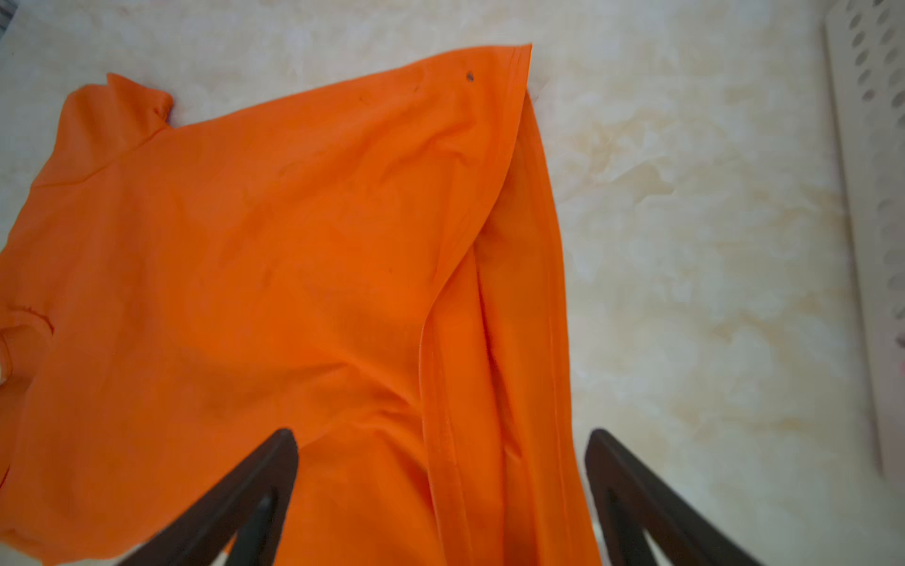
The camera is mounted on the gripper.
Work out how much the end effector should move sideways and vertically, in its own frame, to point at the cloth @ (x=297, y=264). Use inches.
4.9 in to the left and 1.1 in down
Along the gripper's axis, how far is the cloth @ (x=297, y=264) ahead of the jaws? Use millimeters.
Approx. 181 mm
